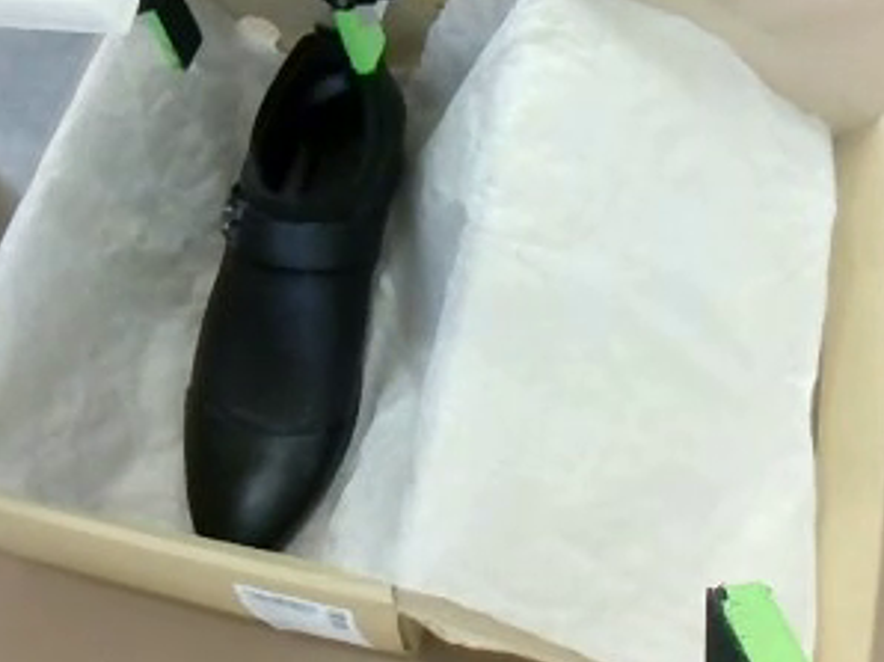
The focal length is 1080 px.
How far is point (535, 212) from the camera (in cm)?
46.1
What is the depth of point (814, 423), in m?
0.519
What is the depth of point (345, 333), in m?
0.506
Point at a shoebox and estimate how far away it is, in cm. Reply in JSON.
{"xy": [304, 598], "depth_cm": 41.5}
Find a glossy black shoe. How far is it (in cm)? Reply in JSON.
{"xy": [283, 331], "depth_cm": 50.1}
